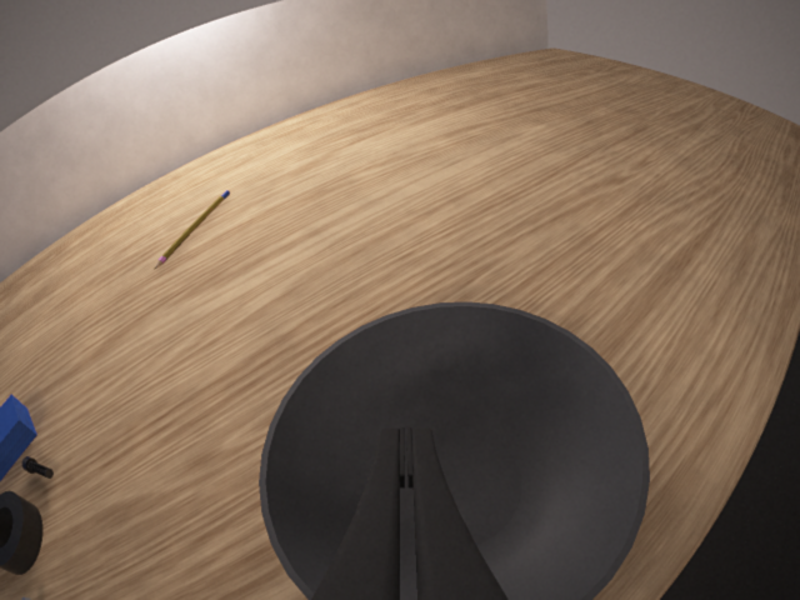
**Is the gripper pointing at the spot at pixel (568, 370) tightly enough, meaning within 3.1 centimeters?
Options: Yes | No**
No

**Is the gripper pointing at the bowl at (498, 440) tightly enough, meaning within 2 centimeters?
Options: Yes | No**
No

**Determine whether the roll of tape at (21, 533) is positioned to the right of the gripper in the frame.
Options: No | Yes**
No

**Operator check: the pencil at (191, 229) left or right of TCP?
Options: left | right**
left

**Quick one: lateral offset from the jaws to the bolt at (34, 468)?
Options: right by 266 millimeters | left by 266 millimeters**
left by 266 millimeters

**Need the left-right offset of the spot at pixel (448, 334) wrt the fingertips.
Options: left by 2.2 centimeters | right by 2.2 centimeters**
right by 2.2 centimeters

